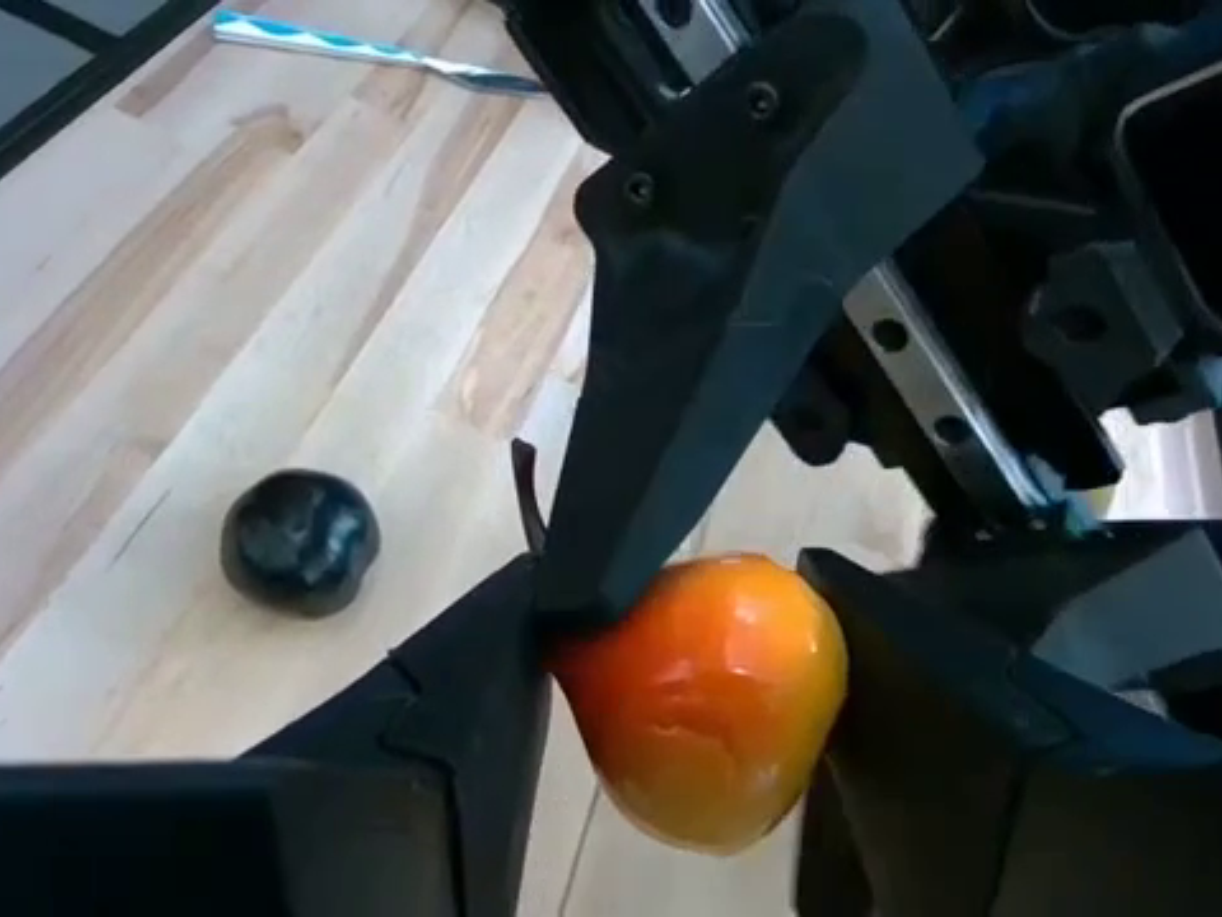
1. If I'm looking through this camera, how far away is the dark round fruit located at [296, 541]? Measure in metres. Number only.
0.305
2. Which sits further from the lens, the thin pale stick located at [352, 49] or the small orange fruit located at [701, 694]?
thin pale stick
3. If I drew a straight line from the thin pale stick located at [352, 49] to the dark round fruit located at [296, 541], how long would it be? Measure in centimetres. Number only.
34.9
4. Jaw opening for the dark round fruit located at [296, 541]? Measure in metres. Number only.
0.054
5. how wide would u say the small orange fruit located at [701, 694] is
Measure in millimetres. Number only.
30
